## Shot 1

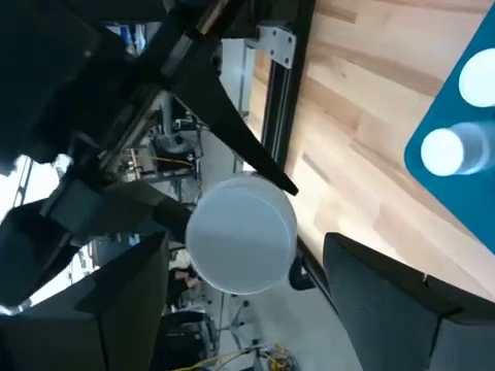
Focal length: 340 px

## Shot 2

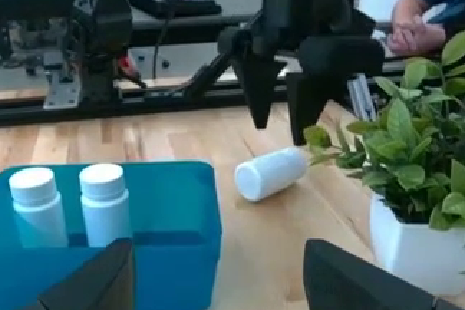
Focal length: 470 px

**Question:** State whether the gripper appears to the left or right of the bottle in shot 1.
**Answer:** left

